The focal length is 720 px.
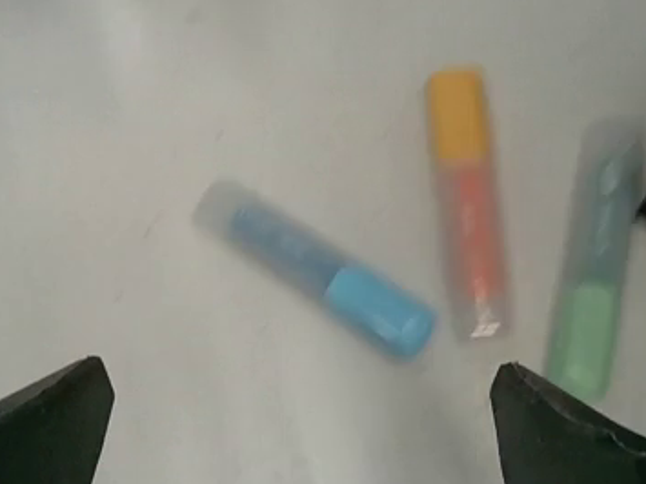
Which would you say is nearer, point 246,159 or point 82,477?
point 82,477

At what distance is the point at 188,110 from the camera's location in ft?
1.138

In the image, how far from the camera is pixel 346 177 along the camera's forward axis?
0.321 m

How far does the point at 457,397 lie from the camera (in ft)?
0.939

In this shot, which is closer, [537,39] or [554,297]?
[554,297]

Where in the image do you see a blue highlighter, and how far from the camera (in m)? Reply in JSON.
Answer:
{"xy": [321, 277], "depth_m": 0.310}

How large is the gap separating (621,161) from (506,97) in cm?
5.6

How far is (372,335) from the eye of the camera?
0.975 ft

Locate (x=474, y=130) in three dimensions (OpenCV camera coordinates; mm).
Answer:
(63, -46, 299)

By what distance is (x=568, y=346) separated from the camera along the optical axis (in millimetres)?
282

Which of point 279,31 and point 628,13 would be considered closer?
point 628,13

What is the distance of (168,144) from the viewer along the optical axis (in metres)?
0.344

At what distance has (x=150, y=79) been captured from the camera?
0.356m

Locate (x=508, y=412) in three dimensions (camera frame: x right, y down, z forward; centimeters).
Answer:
(3.6, 3.3, 13.7)

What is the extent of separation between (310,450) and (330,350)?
0.140ft

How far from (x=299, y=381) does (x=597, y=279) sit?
0.129m

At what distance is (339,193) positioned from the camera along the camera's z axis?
1.049ft

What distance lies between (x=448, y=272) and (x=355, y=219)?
47 millimetres
